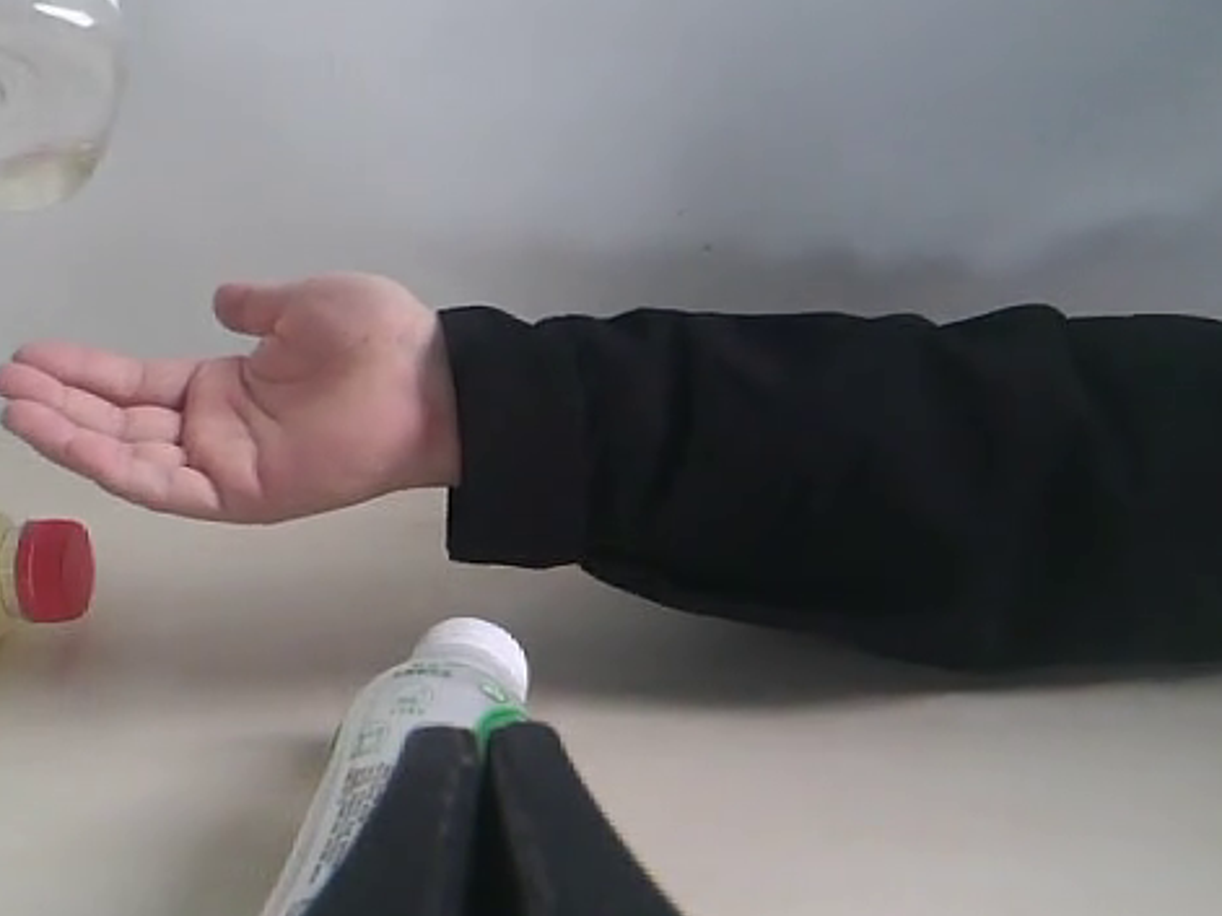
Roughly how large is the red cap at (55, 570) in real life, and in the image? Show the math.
Physical size ≈ 3.8 cm
Edges: (55, 522), (55, 621)
Size in the image = 621 − 522 = 99 px
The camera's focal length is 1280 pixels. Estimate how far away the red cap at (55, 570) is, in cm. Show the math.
Depth = focal length × physical size / size in the image = 1280 × 3.8 / 99 = 49.1 cm
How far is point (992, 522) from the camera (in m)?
0.40
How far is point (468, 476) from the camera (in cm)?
39.6
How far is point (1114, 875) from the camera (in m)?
0.38
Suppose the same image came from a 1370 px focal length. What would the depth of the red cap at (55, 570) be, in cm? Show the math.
Depth = focal length × physical size / size in the image = 1370 × 3.8 / 99 = 52.6 cm
